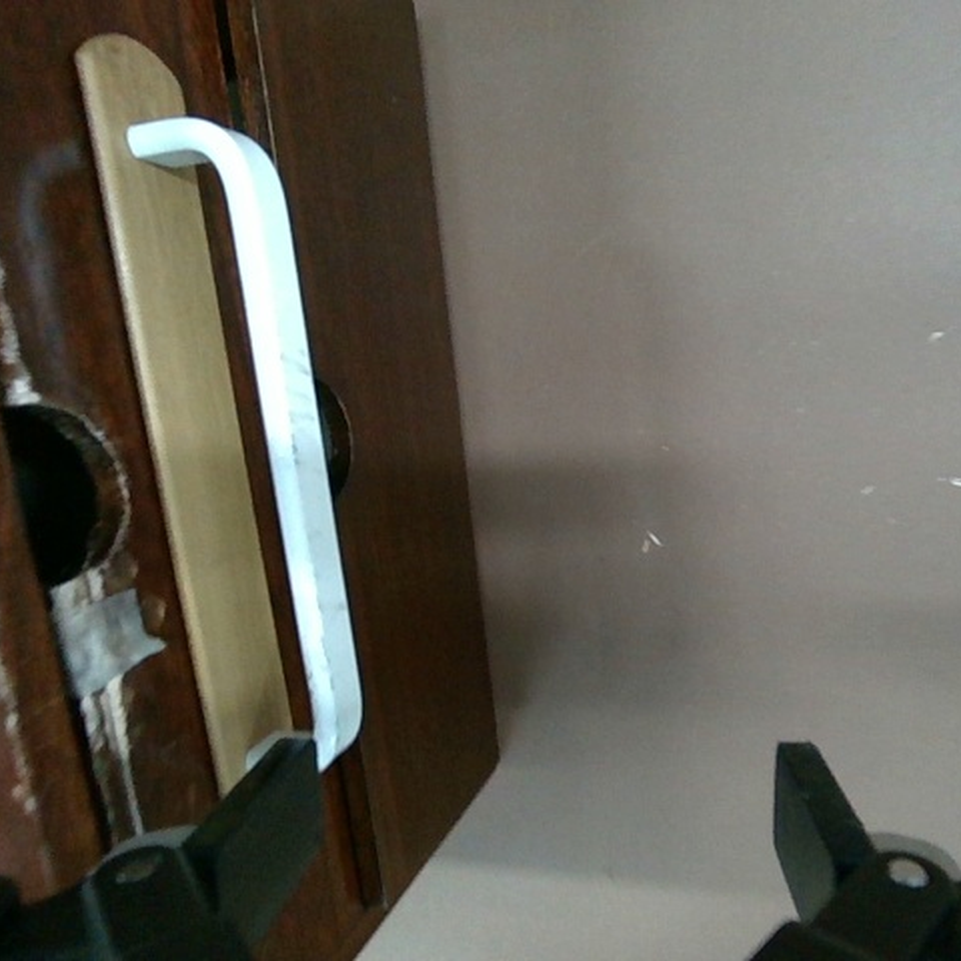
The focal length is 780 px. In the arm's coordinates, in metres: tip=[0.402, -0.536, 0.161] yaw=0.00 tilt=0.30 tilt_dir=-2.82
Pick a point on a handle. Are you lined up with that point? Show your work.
Handle: pixel (181, 141)
Spot straight below the gripper: (684, 564)
Offset right in the image ≈ -0.089 m
Offset up in the image ≈ 0.139 m
Image right, in the arm's axes = (cos(yaw), sin(yaw)) = (cos(0.00), sin(0.00)) = (1.000, 0.000)
Image up, in the arm's axes = (-sin(yaw), cos(yaw)) = (0.000, 1.000)
Move = offset right × image right + offset up × image up = -0.089 × (1.000, 0.000) + 0.139 × (0.000, 1.000) = (-0.089, 0.139) m
Goal = tip + move = (0.402, -0.536) + (-0.089, 0.139) = (0.313, -0.397) m
Length of the move = √((-0.089)² + 0.139²) = 0.165 m
Lined up (within 0.02 m)? 0.165 ≥ 0.02, so no
